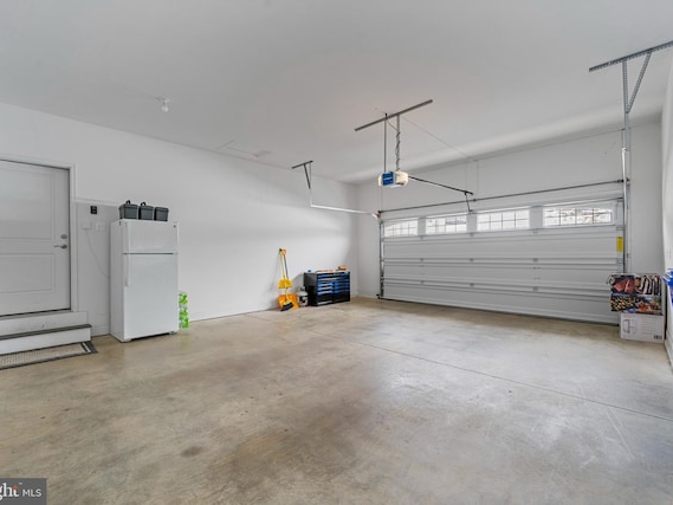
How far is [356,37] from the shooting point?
2756mm

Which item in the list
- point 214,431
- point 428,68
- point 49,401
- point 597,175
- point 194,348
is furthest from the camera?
point 597,175

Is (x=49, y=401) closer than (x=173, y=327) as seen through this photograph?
Yes

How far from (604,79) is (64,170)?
6.87m

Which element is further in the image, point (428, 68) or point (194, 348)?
point (194, 348)

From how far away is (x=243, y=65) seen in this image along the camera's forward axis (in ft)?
10.5

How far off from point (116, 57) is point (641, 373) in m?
5.84

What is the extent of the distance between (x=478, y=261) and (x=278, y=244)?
13.7ft

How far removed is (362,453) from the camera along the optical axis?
6.27ft

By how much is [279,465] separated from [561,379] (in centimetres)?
267

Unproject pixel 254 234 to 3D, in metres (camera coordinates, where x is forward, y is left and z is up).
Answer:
(6.52, 1.64, 0.36)

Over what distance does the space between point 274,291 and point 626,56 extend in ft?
20.3

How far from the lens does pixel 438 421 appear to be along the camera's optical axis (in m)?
2.25

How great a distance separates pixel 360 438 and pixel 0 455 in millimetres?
2123

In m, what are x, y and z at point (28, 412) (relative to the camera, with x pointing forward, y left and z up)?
(2.45, 2.29, -1.19)

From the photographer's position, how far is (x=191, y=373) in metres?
3.22

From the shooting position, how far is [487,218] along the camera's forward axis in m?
6.47

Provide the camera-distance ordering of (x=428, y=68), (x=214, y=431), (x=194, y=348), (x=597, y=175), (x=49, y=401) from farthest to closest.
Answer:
(x=597, y=175) → (x=194, y=348) → (x=428, y=68) → (x=49, y=401) → (x=214, y=431)

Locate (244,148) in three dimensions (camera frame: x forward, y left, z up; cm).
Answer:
(572, 162, 184)

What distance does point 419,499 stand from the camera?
154 centimetres

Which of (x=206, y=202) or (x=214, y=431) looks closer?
(x=214, y=431)

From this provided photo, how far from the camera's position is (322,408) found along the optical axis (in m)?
2.46

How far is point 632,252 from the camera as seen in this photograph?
4854 mm
